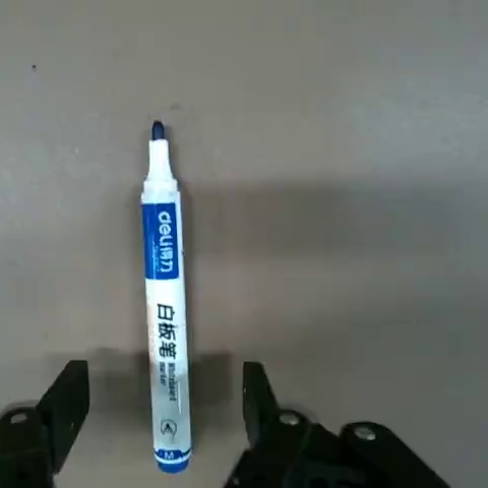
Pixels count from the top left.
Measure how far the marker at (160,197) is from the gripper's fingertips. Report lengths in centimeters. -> About 7.1cm straight-line.
